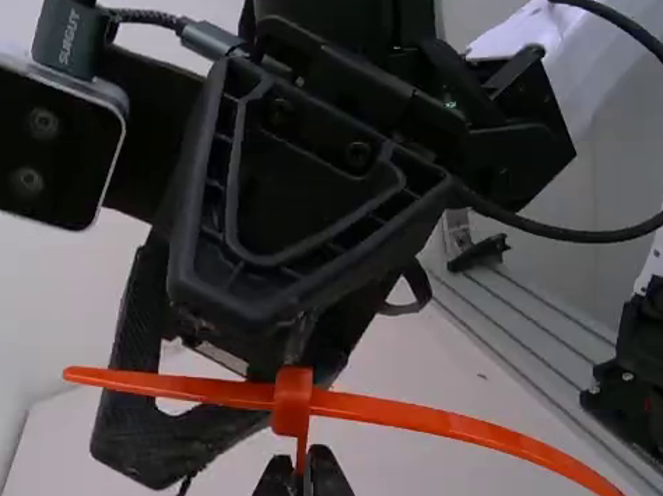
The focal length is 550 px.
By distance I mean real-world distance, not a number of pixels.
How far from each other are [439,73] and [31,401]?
900 millimetres

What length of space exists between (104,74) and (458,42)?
818 millimetres

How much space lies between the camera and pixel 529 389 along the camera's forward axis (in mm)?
645

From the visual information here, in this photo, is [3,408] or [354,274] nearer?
[354,274]

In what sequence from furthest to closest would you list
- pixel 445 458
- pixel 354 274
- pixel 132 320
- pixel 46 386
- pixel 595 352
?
pixel 46 386 → pixel 595 352 → pixel 445 458 → pixel 132 320 → pixel 354 274

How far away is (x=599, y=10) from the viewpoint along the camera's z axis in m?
0.270

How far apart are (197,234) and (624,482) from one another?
0.559 metres

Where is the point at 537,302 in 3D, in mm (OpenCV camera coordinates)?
(281, 75, 759)

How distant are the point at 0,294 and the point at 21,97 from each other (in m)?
0.801

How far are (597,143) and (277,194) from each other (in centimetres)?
103.9

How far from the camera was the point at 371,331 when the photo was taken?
845 millimetres

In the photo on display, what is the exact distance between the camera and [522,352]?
2.235 ft

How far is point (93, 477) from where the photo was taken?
67.2 centimetres

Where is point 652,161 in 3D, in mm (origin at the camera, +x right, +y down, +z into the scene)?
(604, -162, 1070)

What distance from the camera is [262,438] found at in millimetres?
674

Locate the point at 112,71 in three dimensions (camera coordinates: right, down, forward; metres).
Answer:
(-0.062, -0.050, 0.155)

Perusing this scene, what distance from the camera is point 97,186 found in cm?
15.2

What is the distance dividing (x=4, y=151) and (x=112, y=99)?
0.032m

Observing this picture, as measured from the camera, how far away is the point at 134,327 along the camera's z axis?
12.6 cm

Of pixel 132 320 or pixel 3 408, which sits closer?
pixel 132 320

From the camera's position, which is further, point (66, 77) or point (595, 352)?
point (595, 352)

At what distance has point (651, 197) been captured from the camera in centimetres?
110.0

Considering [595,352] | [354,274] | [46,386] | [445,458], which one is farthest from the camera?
[46,386]
